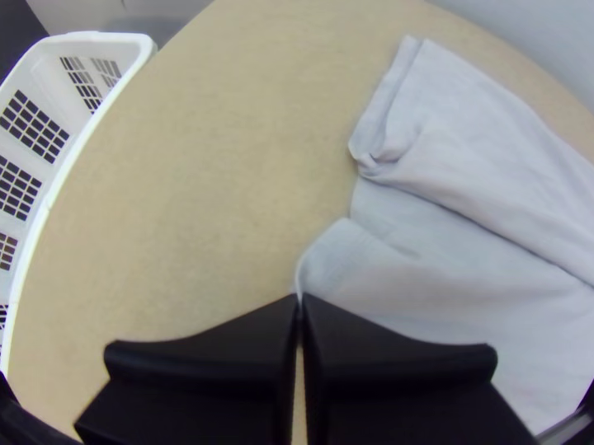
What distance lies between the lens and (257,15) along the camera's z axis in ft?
0.829

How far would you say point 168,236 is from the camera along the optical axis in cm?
18.4

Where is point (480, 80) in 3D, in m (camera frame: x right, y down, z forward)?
(0.195, -0.153, 0.229)

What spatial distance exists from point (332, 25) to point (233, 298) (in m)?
0.277

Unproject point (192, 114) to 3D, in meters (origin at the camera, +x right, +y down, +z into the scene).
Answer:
(-0.086, -0.090, 0.213)

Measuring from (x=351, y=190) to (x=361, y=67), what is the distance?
4.91 inches

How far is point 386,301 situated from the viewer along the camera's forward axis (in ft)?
0.542

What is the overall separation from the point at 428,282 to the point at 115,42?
433mm

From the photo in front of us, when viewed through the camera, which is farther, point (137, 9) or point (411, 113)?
point (137, 9)

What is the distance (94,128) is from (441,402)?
310 mm

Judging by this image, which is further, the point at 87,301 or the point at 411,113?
the point at 411,113

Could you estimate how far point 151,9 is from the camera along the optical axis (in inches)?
17.41

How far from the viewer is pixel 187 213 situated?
0.619ft

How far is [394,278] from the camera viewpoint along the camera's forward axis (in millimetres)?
166

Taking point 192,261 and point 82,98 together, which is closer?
point 192,261

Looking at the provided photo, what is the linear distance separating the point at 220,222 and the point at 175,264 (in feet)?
0.140

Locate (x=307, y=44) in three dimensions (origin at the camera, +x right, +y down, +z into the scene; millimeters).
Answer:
(10, -171, 235)

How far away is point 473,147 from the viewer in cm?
20.4

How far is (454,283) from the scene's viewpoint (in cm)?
17.2

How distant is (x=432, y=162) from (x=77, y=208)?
0.932 ft

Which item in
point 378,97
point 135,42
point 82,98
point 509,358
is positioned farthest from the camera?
point 82,98

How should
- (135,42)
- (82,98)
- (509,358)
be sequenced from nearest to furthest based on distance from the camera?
(509,358)
(135,42)
(82,98)

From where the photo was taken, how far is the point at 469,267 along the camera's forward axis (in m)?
0.176
